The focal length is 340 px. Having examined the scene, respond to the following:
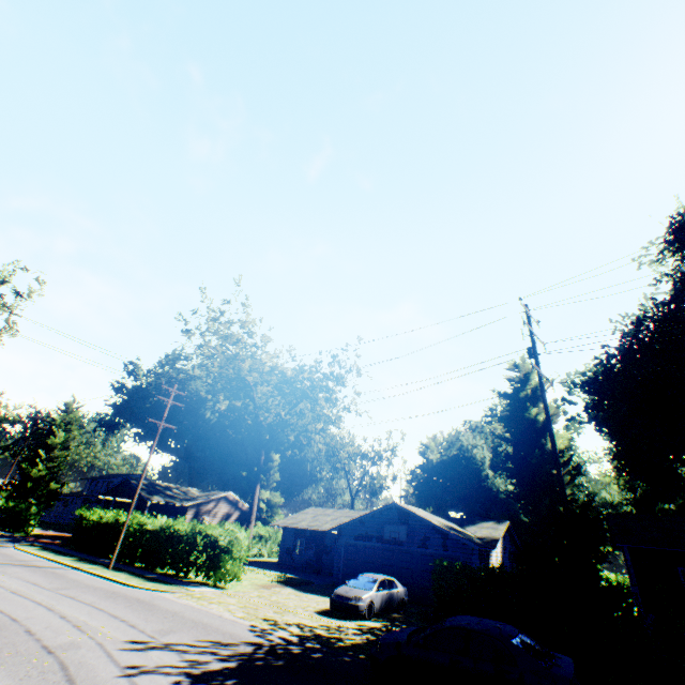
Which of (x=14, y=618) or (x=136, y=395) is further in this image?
(x=136, y=395)

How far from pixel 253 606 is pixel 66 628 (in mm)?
7585

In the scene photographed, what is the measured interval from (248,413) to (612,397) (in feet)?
183

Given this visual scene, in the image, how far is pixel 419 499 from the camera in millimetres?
64812

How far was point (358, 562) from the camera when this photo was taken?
24.9 metres

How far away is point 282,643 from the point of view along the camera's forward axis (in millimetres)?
11078

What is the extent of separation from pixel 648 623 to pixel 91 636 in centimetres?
2727

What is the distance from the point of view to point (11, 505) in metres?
38.3

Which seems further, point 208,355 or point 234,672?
point 208,355

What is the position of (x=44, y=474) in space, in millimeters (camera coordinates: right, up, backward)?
(-44032, -19526, -50594)

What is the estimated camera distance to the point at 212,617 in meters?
13.3

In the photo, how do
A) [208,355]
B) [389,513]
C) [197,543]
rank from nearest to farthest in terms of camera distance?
[197,543]
[389,513]
[208,355]

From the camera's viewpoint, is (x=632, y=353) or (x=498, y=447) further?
(x=498, y=447)

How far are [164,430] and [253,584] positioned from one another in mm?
51156

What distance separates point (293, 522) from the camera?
3444 cm

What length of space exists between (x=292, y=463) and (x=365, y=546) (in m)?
50.0

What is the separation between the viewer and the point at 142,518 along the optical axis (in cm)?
2475

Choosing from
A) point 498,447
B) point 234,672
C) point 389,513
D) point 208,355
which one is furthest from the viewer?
point 498,447

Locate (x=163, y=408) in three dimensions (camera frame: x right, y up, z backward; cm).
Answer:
(-3461, -1271, -6612)

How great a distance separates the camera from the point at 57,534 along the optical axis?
39844 millimetres

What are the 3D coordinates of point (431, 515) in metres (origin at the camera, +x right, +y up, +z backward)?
(7.14, -13.80, -27.34)

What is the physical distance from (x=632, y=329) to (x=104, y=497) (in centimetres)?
6267

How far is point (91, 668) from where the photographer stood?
7.97 meters
